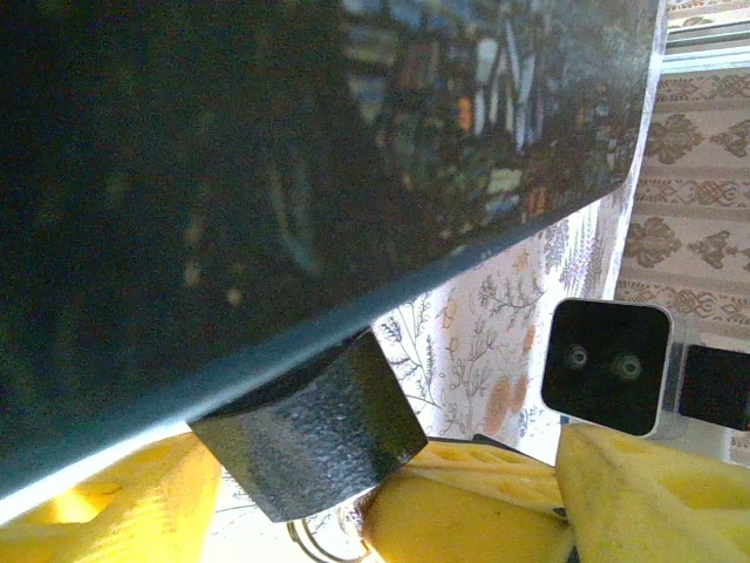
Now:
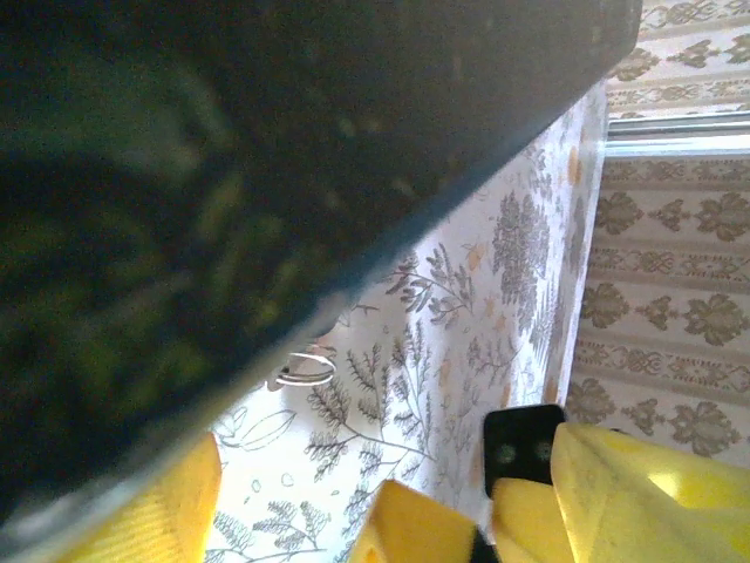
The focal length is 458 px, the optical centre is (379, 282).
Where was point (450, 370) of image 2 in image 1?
[457, 310]
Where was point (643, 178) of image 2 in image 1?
[706, 97]
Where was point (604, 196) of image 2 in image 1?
[657, 121]
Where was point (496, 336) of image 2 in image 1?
[516, 274]
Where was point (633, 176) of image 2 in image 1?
[694, 95]
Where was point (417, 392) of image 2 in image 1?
[414, 334]
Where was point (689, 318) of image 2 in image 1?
[748, 255]
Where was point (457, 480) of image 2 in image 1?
[469, 425]
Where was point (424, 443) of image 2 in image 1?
[426, 389]
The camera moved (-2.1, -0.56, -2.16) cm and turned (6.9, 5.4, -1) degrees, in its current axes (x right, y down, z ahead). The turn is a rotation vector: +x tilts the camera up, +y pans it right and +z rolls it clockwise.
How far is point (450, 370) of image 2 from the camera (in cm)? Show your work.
Match in image 1: (457, 310)
Lens distortion: small
With the camera's turn undone = (457, 310) rotated by (-6.9, -5.4, 1) degrees = (413, 366)
Parallax in x = 413 − 450 = -37 px
Pixels from centre = 413 − 379 = 34 px
Depth = (focal length × move right − pixels from centre × move ahead) / parallax = (458 × (-2.1) − 34 × (-2.16)) / (-37) = (-961.8 − (-73.44)) / (-37) = -888.36 / (-37) = 24.0 cm
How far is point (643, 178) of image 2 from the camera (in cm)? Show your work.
Match in image 1: (706, 97)
Lens distortion: small
With the camera's turn undone = (706, 97) rotated by (-6.9, -5.4, 1) degrees = (637, 172)
Parallax in x = 637 − 643 = -6 px, too small to triangulate
Depth ≈ 67.4 cm
